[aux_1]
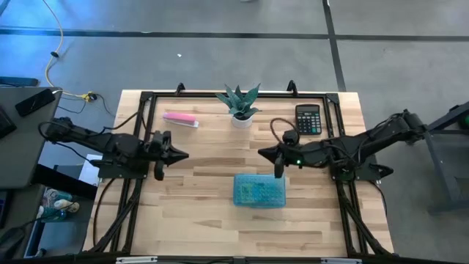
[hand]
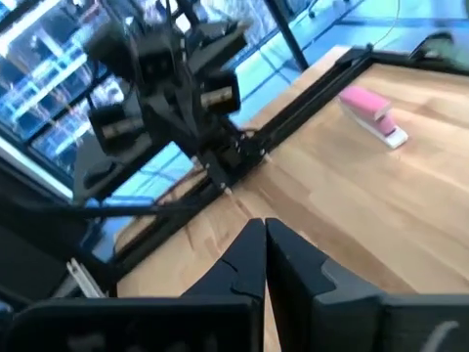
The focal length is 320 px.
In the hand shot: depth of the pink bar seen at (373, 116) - 0.464 meters
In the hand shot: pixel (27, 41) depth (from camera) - 2.977 meters
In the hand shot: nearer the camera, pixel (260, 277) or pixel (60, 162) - pixel (260, 277)
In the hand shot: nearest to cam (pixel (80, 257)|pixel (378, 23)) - pixel (80, 257)
